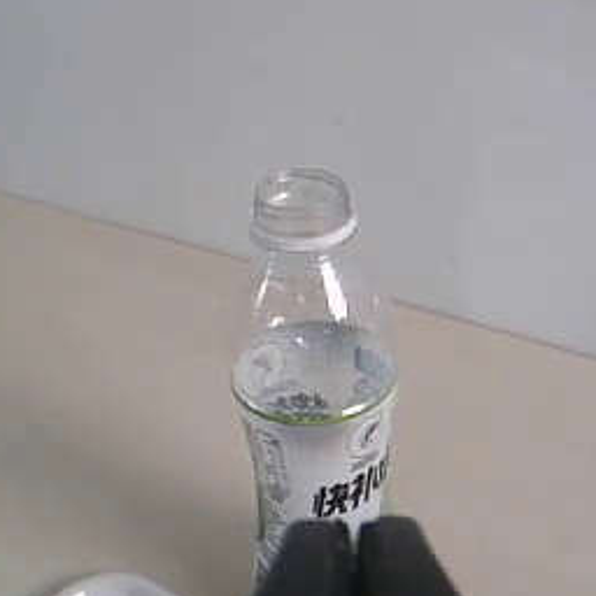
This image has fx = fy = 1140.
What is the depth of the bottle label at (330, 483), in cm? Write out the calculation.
Physical size ≈ 5.4 cm
Endpoints: (257, 490), (385, 479)
Size in pixels = √((385 - 257)² + (490 - 479)²) = 128 px
Distance = focal length · physical size / size in pixels = 1140 · 5.4 / 128 = 48.1 cm
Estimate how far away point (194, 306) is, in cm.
78.6
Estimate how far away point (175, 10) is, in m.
0.747
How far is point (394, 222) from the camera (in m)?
0.745
